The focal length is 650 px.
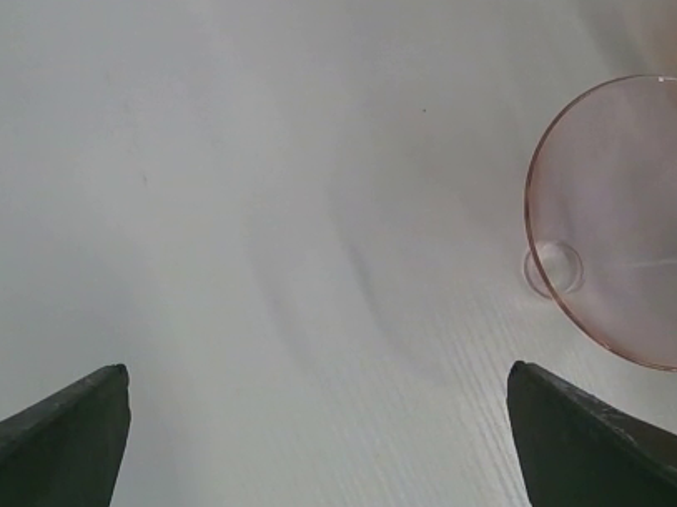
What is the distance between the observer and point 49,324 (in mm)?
293

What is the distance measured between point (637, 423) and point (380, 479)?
211mm

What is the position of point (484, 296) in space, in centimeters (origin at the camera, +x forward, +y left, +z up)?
(32.7, -7.3, -2.2)

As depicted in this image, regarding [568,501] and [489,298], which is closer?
[568,501]

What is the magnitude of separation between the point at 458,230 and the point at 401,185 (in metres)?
0.037

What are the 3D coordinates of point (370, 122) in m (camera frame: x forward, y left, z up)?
(0.339, -0.016, 0.067)

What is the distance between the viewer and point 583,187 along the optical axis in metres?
0.349

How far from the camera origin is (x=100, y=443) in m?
0.126

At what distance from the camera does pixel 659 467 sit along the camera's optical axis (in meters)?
0.086

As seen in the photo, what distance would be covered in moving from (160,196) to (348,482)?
0.534 feet

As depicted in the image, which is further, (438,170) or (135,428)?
(438,170)

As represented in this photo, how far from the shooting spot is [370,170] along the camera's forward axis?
333 millimetres

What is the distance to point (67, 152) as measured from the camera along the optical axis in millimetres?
313

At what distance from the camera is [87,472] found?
4.67 inches

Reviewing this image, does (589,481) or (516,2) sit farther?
(516,2)

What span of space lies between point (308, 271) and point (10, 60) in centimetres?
17.8

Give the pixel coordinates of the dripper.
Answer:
(671, 228)

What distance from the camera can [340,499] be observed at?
0.295m
